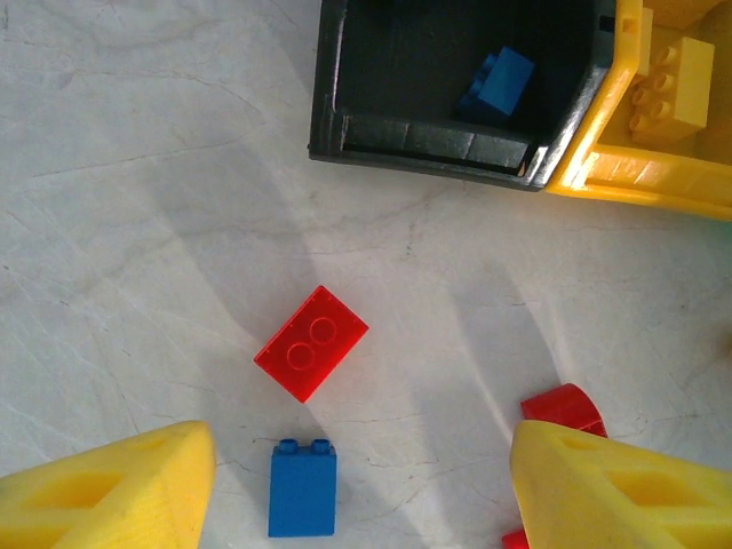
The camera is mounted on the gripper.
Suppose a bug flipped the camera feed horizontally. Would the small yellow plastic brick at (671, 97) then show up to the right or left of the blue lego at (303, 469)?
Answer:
left
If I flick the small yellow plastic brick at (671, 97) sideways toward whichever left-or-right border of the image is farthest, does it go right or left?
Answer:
left
